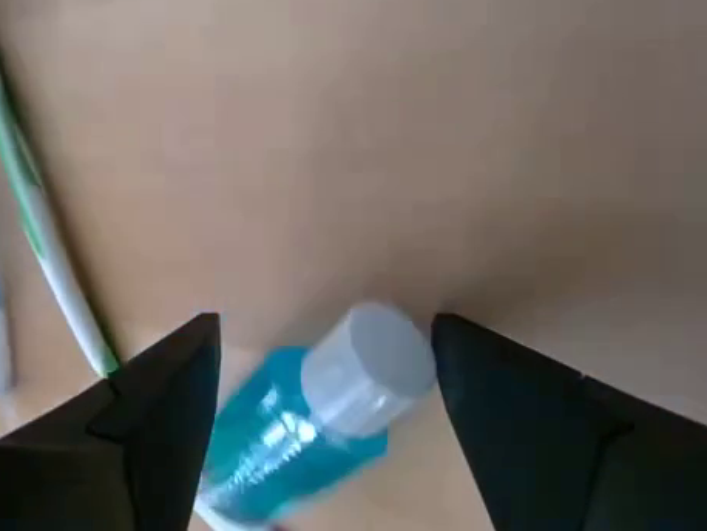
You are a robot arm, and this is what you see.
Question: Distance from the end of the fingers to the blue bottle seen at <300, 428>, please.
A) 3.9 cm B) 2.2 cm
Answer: B

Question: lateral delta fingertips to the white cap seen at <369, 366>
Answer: 0.6 cm to the right

